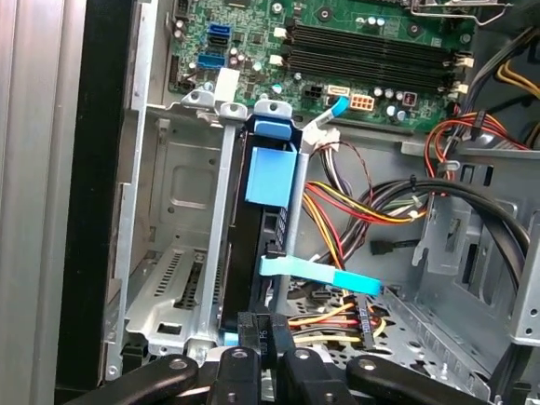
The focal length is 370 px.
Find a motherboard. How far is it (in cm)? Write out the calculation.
Pixel: (315, 32)
Edge pixels: (173, 27), (468, 48)
Size in pixels = √((468 - 173)² + (48 - 27)²) = 296 px
Physical size ≈ 24.2 cm
Distance = focal length · physical size / size in pixels = 370 · 24.2 / 296 = 30.2 cm
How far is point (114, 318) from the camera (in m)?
0.170
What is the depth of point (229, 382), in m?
0.091
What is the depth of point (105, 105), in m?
0.151
